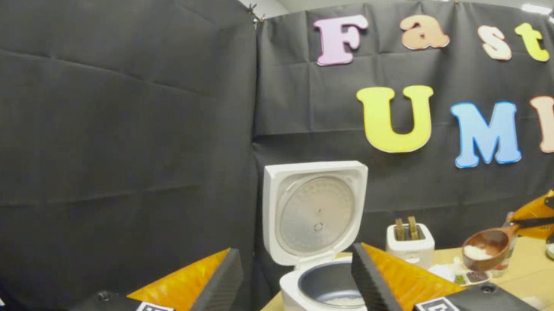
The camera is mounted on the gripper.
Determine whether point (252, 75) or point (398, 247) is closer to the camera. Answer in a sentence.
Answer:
Point (398, 247) is nearer the lens.
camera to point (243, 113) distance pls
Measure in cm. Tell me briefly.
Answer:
Estimated at 121.1 cm.
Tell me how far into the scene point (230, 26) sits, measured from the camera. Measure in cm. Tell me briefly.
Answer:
Around 110.0 cm.
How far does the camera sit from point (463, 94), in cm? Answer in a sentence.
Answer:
The camera is 79.8 cm from point (463, 94).
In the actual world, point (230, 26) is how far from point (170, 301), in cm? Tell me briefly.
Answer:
Somewhere around 133.9 cm.
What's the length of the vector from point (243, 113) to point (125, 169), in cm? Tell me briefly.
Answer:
About 70.3 cm, straight-line.
